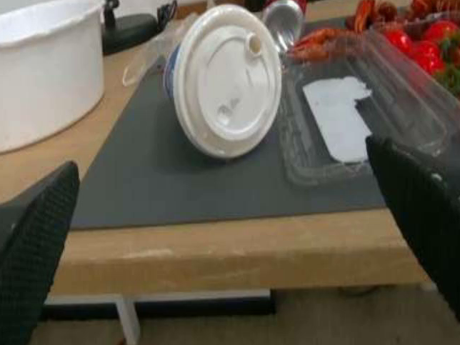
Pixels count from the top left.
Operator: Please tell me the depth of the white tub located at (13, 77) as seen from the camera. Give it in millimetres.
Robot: 352 millimetres
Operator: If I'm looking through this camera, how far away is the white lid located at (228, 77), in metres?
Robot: 0.261 metres
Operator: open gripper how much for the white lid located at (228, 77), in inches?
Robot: 3.4 inches
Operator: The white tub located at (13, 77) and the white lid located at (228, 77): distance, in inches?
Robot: 8.9 inches
